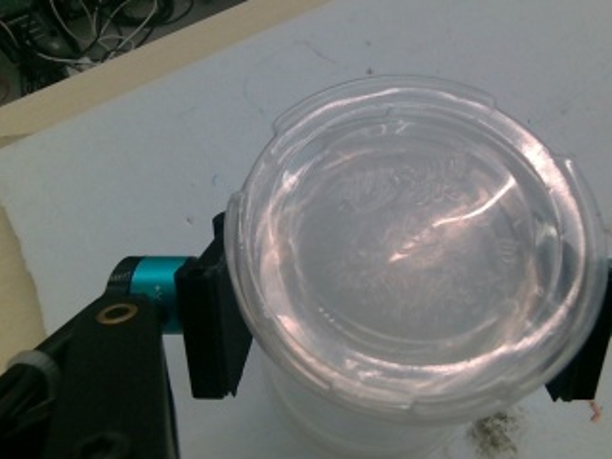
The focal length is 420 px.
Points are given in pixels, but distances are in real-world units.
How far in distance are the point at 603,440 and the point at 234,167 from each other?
26.8 centimetres

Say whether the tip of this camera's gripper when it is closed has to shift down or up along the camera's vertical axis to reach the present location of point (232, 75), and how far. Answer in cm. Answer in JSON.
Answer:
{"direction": "up", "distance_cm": 13.0}

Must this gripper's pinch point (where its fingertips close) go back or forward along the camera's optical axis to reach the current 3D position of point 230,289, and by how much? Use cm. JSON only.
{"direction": "back", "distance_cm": 2.5}

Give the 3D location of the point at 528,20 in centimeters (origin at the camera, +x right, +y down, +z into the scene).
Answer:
(19.3, -18.1, 34.1)

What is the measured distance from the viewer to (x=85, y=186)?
29.6cm

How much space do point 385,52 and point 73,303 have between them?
0.943 feet

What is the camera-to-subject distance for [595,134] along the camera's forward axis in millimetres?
280

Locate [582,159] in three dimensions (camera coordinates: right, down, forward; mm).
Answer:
(193, -49, 272)

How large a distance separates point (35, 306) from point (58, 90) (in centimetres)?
20.0

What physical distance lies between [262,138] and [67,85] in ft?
0.64

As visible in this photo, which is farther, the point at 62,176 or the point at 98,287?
the point at 62,176

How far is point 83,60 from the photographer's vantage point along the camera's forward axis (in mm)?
1239

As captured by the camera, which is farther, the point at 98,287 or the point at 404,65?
the point at 404,65

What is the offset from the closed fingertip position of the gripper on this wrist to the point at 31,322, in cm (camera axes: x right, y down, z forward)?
(-18.3, 4.8, 15.0)

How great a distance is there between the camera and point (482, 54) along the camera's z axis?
326 millimetres

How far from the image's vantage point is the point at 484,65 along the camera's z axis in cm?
32.0

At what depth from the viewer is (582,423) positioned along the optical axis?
0.20 metres

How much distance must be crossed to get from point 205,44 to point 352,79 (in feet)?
0.49

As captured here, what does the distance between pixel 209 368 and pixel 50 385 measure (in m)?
0.03

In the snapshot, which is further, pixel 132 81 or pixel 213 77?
pixel 132 81

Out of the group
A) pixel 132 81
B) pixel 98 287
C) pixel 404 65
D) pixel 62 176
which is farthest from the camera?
pixel 132 81

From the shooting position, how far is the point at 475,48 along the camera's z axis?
0.33m

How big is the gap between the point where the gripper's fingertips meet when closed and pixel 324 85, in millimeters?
243

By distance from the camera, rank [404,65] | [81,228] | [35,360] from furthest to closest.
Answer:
[404,65], [81,228], [35,360]

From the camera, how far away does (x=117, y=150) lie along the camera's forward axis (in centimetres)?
31.0

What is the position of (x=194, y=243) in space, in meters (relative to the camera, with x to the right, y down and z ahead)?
(-0.070, 0.009, 0.268)

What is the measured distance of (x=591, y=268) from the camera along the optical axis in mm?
75
